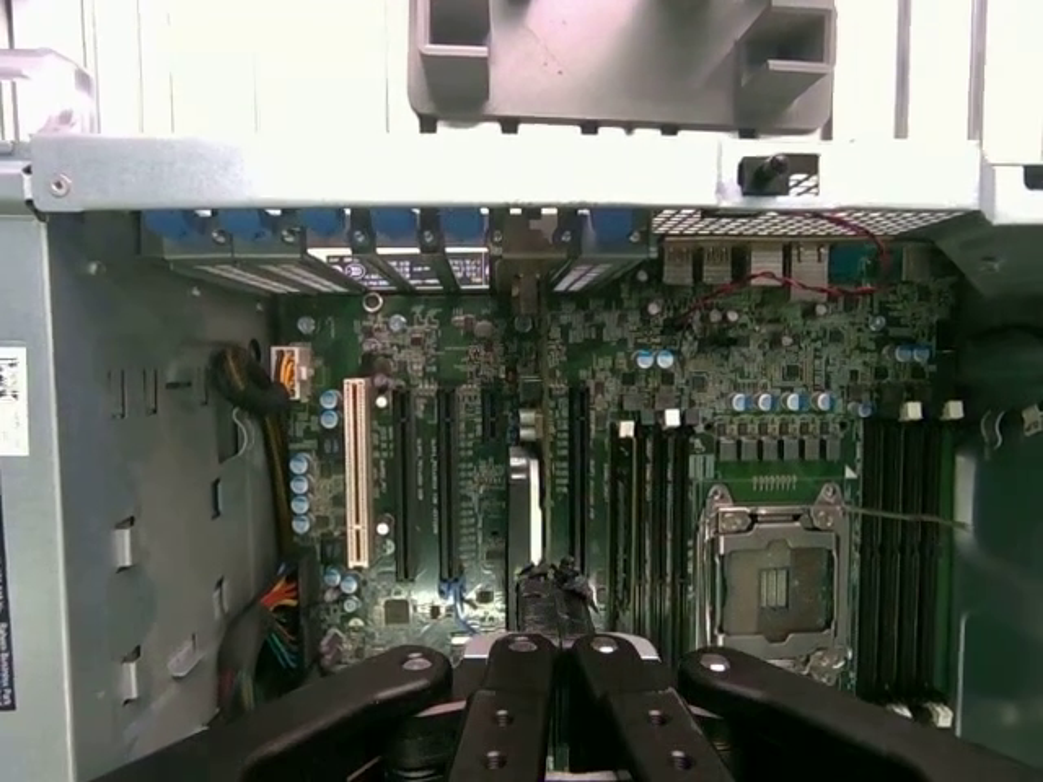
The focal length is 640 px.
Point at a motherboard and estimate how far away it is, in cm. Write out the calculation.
Location: (654, 432)
Edge pixels: (292, 455), (885, 465)
Size in pixels = √((885 - 292)² + (465 - 455)²) = 593 px
Physical size ≈ 28.2 cm
Distance from the camera = focal length × physical size / size in pixels = 640 × 28.2 / 593 = 30.4 cm
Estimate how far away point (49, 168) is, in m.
0.143
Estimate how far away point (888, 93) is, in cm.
32.2
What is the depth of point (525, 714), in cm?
8.5
